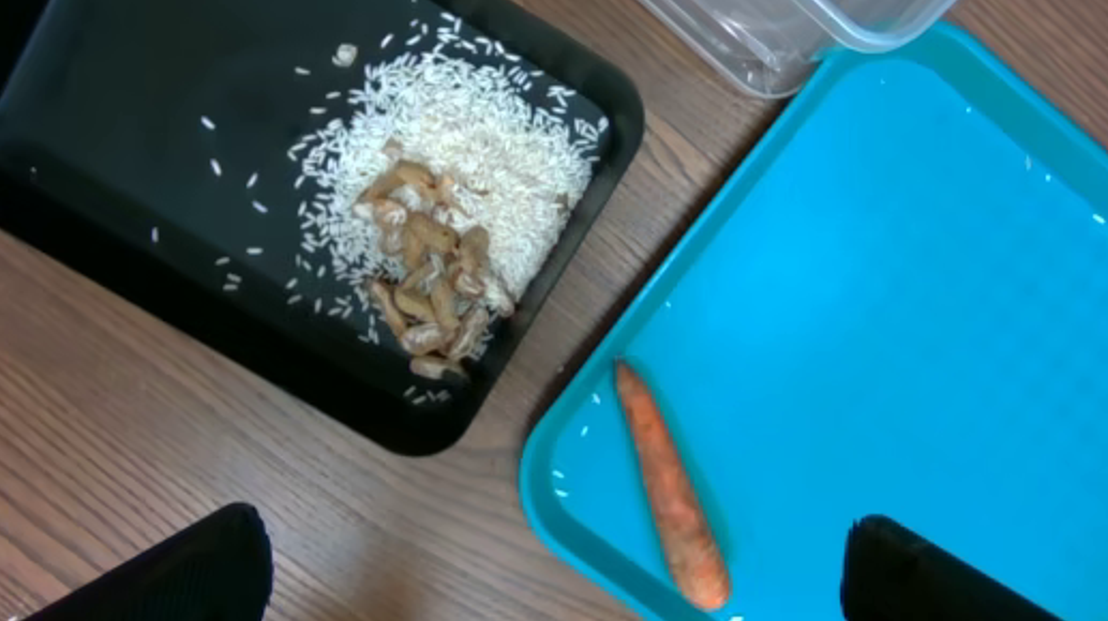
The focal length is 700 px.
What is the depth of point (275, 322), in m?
0.328
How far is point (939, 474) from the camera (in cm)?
34.5
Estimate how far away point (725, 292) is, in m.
0.332
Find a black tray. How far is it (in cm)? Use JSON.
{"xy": [54, 91], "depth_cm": 31.3}
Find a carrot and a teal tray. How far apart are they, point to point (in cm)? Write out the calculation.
Carrot: pixel (682, 527), depth ≈ 32.0 cm
Teal tray: pixel (931, 337), depth ≈ 33.7 cm
Offset across the image ≈ 15.2 cm
Depth offset = 33.7 − 32.0 = 1.7 cm
Straight-line distance = √(offset across the image² + depth offset²) = √(15.2² + 1.7²) = 15.3 cm
